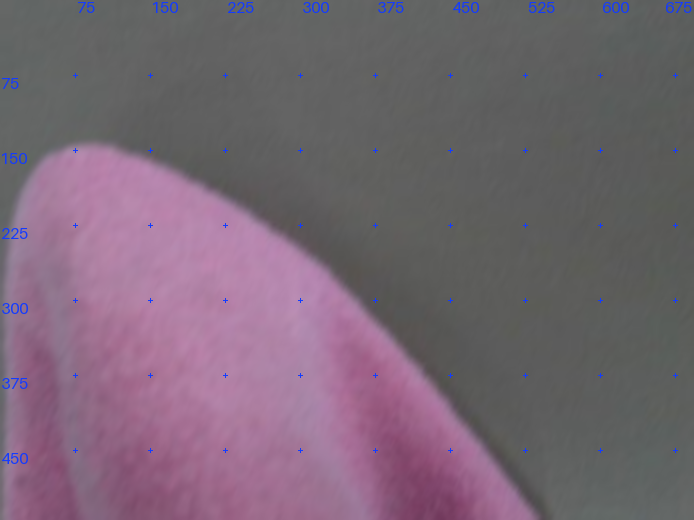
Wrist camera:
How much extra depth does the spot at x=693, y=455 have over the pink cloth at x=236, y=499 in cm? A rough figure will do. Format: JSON {"result_cm": 4}
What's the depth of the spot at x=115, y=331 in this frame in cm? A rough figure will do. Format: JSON {"result_cm": 14}
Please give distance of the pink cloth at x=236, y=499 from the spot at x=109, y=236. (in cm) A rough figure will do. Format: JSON {"result_cm": 5}
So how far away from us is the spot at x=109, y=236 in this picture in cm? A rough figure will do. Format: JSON {"result_cm": 15}
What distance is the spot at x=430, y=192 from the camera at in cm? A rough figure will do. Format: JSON {"result_cm": 17}
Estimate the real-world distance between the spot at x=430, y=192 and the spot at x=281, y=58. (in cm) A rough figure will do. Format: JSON {"result_cm": 4}
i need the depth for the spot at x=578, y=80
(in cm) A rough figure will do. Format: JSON {"result_cm": 16}
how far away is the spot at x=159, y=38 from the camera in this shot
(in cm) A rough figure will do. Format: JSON {"result_cm": 16}
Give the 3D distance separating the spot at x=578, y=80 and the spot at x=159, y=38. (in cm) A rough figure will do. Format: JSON {"result_cm": 7}
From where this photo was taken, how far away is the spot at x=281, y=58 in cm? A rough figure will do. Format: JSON {"result_cm": 16}
